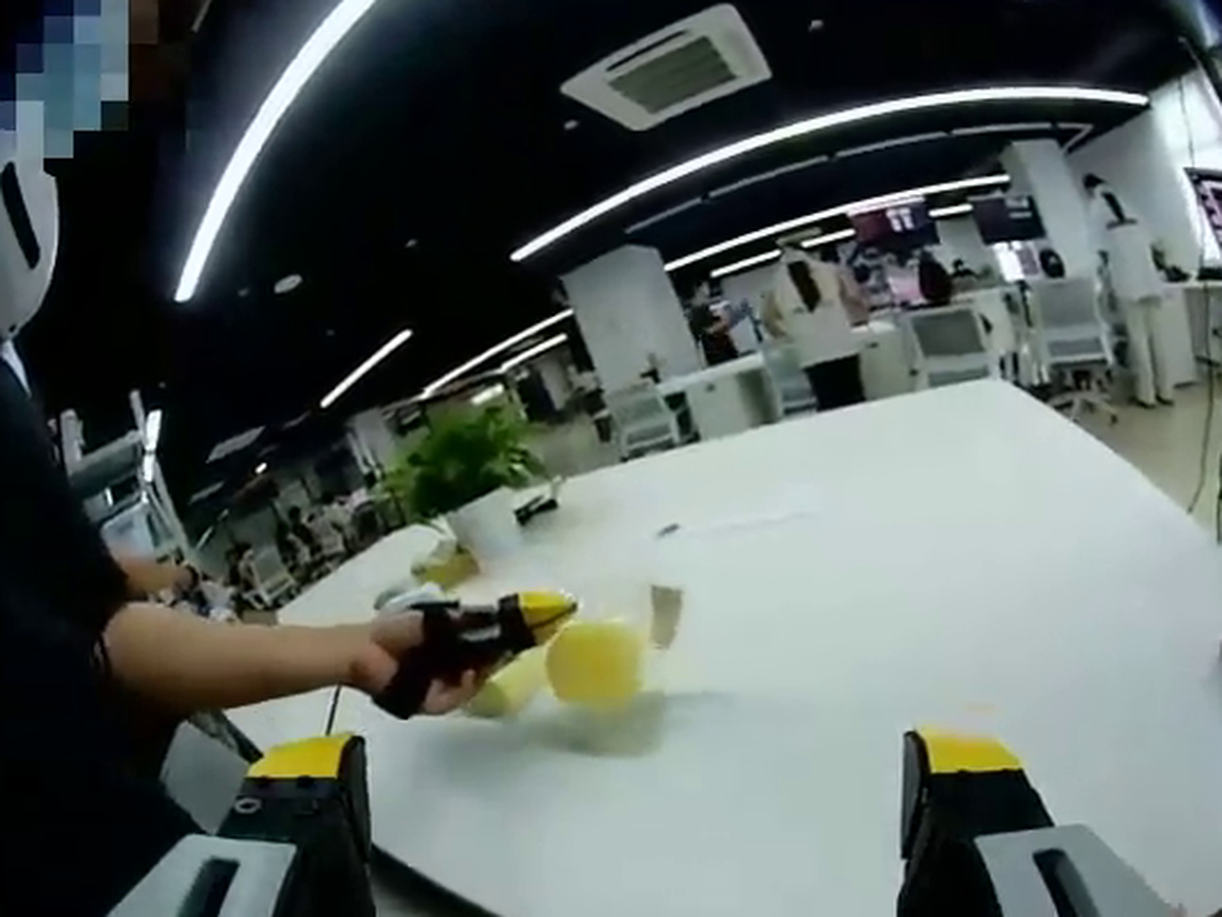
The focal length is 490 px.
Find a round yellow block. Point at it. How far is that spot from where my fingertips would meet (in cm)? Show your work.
Where the fingertips would meet: pixel (672, 725), depth ≈ 12.8 cm
Round yellow block: pixel (594, 656), depth ≈ 37.2 cm
Ahead = object depth − fingertip depth = 37.2 − 12.8 = 24.4 cm
Right of the fingertips ≈ -4.1 cm
Down from the fingertips ≈ 4.6 cm
Distance = √(ahead² + right² + down²) = √(24.4² + (-4.1)² + 4.6²) = 25.2 cm
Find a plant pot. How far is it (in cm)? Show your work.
Location: (487, 530)
Opposite edges: (461, 542), (514, 516)
Apparent size = √((514 − 461)² + (542 − 516)²) = 59 px
Real size ≈ 12.6 cm
Depth = focal length × real size ÷ apparent size = 490 × 12.6 ÷ 59 = 104.6 cm
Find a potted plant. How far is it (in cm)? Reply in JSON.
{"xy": [457, 477], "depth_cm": 90.9}
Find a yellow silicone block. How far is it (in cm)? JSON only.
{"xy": [507, 691], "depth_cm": 45.3}
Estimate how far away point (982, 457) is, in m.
0.55
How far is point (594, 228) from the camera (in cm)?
451.4
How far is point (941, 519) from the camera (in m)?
0.47
